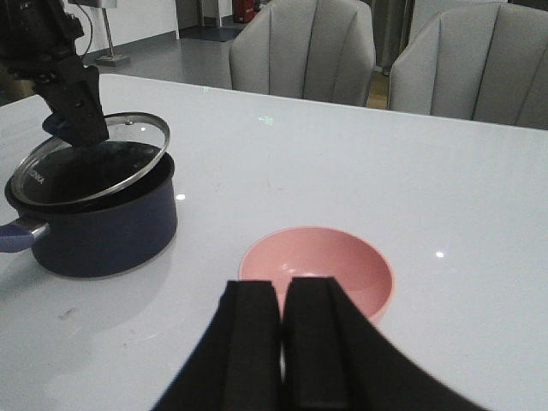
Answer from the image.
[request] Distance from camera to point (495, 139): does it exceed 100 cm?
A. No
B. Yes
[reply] A
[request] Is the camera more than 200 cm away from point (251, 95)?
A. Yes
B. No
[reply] B
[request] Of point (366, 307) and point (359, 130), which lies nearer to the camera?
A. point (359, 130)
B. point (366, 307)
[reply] B
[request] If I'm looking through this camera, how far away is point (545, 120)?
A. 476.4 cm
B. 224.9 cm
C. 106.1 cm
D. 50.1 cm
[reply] C
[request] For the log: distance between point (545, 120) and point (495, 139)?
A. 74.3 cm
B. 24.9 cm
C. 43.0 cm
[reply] C
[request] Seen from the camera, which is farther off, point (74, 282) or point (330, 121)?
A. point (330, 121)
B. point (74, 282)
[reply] A
